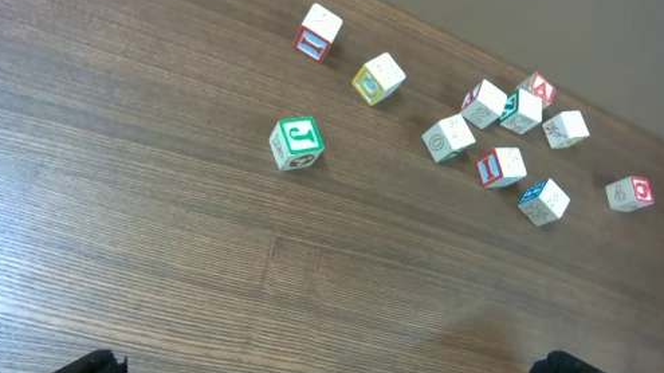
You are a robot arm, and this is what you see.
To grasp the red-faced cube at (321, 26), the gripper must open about 2.8 cm.
